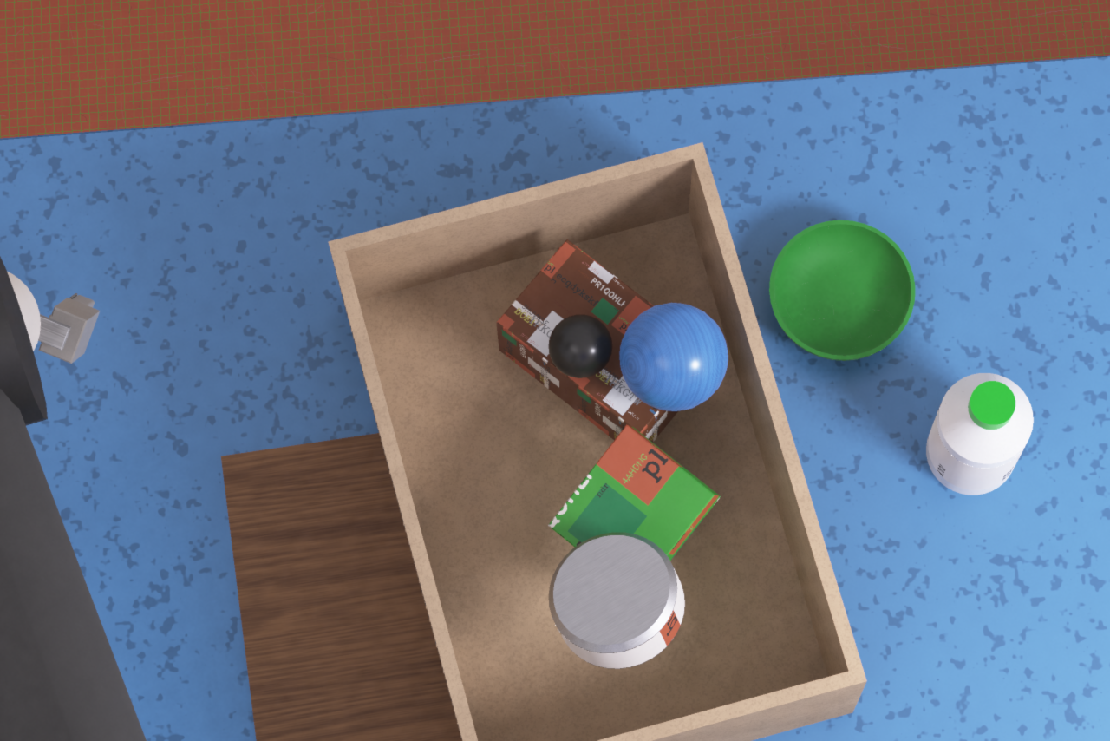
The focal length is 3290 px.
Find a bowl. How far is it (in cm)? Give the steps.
Position in the image: (842, 290)
Edge pixels: (791, 239), (892, 340)
Apparent span = sqrt((892 - 791)**2 + (340 - 239)**2) = 143 px
Real span ~ 10.0 cm
Distance = focal length * real span / apparent span = 3290 * 10.0 / 143 = 230.1 cm
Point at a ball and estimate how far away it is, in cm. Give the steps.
Position in the image: (673, 357)
Edge pixels: (635, 395), (711, 318)
Apparent span = sqrt((711 - 635)**2 + (395 - 318)**2) = 108 px
Real span ~ 7.1 cm
Distance = focal length * real span / apparent span = 3290 * 7.1 / 108 = 216.3 cm
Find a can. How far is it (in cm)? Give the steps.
Position in the image: (617, 600)
Edge pixels: (586, 540), (646, 660)
Apparent span = sqrt((646 - 586)**2 + (660 - 540)**2) = 134 px
Real span ~ 8.8 cm
Distance = focal length * real span / apparent span = 3290 * 8.8 / 134 = 216.1 cm
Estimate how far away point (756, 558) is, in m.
2.253
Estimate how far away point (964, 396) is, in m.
2.176
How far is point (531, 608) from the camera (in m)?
2.246
